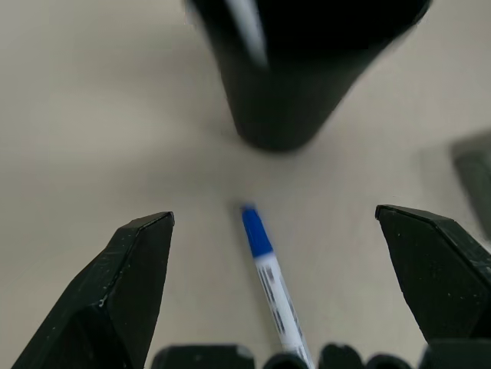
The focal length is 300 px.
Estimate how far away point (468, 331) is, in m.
0.063
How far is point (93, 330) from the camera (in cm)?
5.8
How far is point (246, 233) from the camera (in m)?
0.184
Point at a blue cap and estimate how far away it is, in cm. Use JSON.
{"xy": [259, 244], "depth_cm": 17.8}
